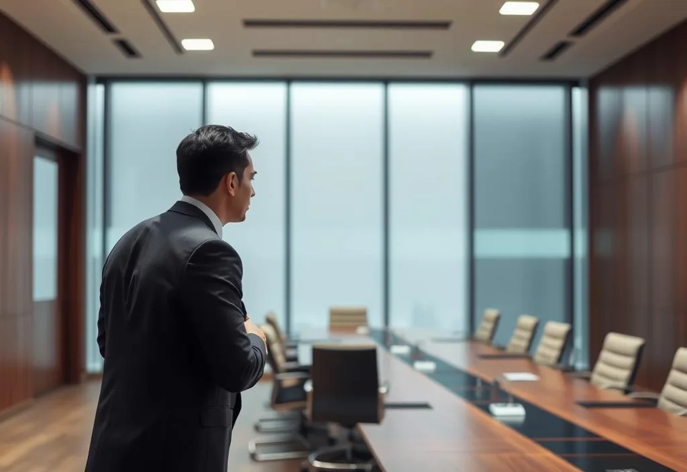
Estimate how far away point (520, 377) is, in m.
4.63
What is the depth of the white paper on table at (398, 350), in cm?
623.8
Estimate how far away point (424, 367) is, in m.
5.23
